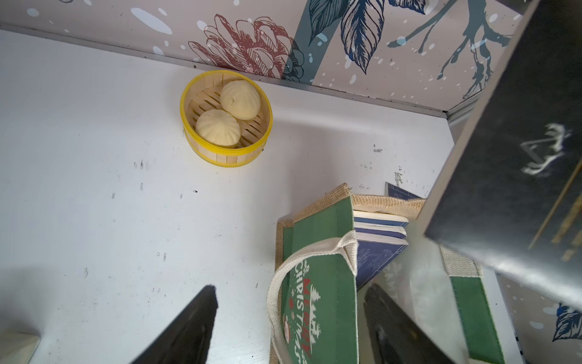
I need to move sideways to line up with the yellow steamer basket near column 188, row 94, and the move is 0.181 metres left.
On the wrist cam picture, the yellow steamer basket near column 188, row 94 is away from where the fingers aim, vertically, by 0.048 metres up.
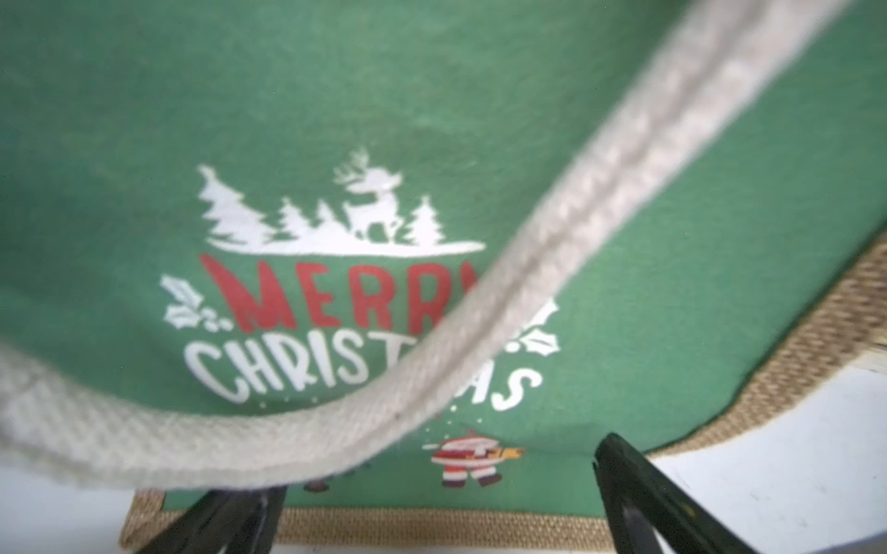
I need to move sideways to line up with the canvas bag near column 336, row 121, and the move is 0.017 metres left.
On the wrist cam picture, the canvas bag near column 336, row 121 is away from where the fingers aim, vertically, by 0.086 metres up.
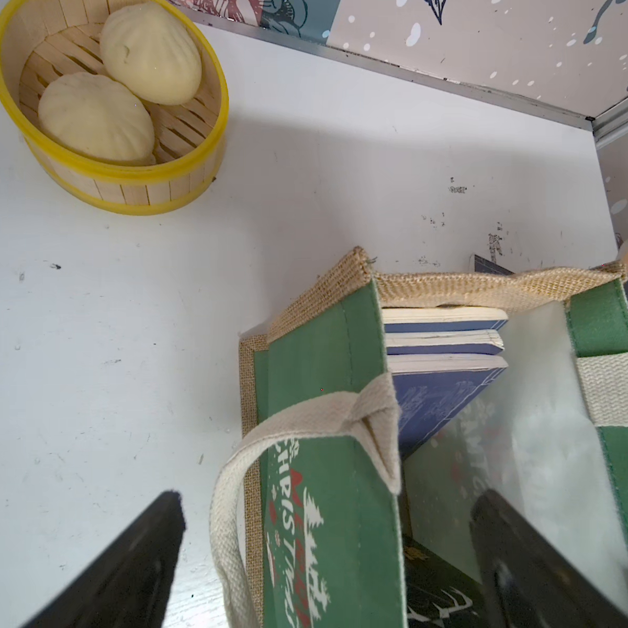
I need to move sideways to line up with the steamer near column 129, row 191, and the move is 0.158 metres left.
On the wrist cam picture, the steamer near column 129, row 191 is away from where the fingers aim, vertically, by 0.038 metres up.
